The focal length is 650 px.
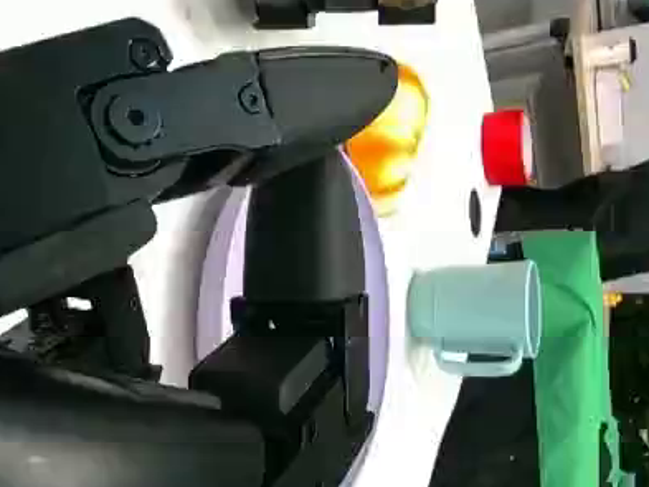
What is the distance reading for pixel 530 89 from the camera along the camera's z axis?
1992 millimetres

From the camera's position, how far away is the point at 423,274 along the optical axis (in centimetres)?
55.9

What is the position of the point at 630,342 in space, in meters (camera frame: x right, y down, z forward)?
(1.764, 0.581, 3.855)

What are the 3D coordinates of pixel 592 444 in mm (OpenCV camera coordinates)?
(393, 298, 964)

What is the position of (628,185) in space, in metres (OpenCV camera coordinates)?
(0.628, -0.118, 1.404)

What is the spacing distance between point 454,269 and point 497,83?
1613 millimetres

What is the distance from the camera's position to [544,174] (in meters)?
2.04

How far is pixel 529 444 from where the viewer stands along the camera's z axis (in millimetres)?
914

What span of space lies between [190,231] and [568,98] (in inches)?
73.89

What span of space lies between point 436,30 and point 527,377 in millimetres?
578

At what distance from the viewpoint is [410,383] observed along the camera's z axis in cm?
54.3

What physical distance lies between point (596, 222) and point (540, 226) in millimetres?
110

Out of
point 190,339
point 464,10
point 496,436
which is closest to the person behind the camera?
point 190,339

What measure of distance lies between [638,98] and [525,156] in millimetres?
1459

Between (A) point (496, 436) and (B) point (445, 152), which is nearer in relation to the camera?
(B) point (445, 152)

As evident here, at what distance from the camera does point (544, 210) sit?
1434 mm

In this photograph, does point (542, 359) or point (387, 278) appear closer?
point (387, 278)

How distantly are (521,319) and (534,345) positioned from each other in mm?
57

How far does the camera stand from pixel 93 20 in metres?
0.23

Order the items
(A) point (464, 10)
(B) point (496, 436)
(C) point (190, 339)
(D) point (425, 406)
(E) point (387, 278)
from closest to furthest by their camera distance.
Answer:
1. (C) point (190, 339)
2. (E) point (387, 278)
3. (D) point (425, 406)
4. (A) point (464, 10)
5. (B) point (496, 436)

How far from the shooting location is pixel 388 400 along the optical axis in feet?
1.62

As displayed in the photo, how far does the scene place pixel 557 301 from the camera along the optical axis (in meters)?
1.09
